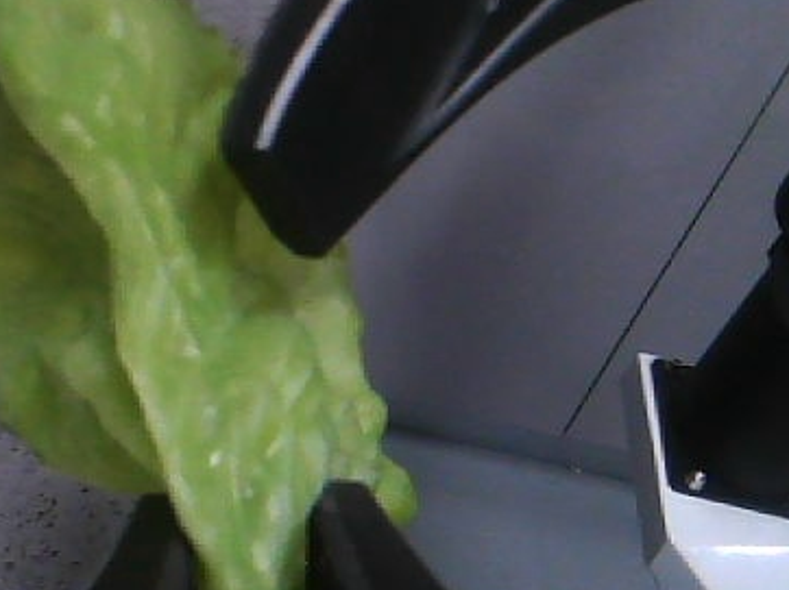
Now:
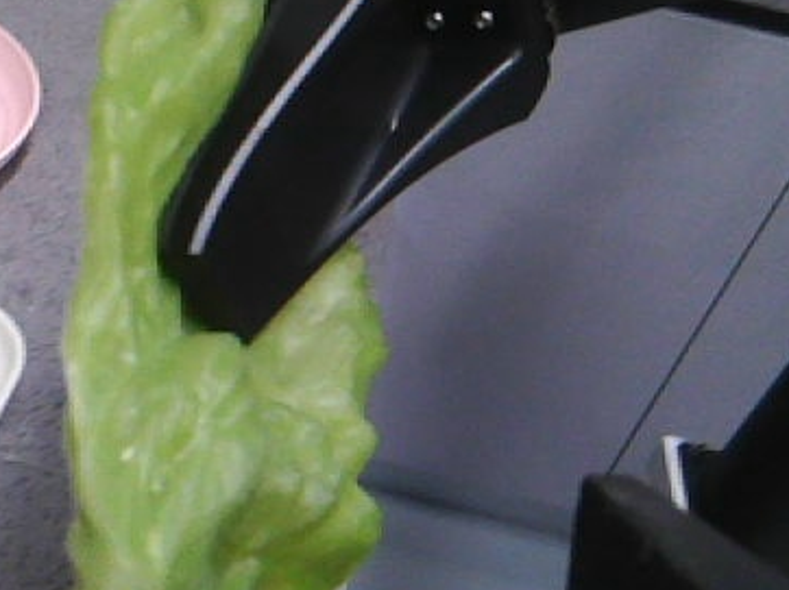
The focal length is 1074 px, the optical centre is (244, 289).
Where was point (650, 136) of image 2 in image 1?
[633, 52]
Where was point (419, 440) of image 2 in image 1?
[404, 364]
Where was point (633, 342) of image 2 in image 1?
[615, 262]
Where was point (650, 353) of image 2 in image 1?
[632, 273]
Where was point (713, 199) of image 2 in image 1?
[696, 116]
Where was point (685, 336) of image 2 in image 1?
[667, 255]
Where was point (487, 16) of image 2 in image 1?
moved
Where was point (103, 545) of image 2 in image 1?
moved
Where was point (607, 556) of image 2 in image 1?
on the gripper
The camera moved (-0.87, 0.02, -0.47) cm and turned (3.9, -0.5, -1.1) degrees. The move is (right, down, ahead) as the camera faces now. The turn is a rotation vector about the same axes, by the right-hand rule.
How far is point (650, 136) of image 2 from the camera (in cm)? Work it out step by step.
Match in image 1: (633, 52)
Lens distortion: small
Corrected for the turn = (633, 52) rotated by (-3.9, 0.5, 1.1) degrees = (643, 134)
Parallax in x = 643 - 650 = -7 px, too small to triangulate
Depth ~ 101.6 cm
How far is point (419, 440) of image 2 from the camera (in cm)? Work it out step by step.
Match in image 1: (404, 364)
Lens distortion: small
Corrected for the turn = (404, 364) rotated by (-3.9, 0.5, 1.1) degrees = (413, 441)
Parallax in x = 413 - 419 = -6 px, too small to triangulate
Depth ~ 136.2 cm
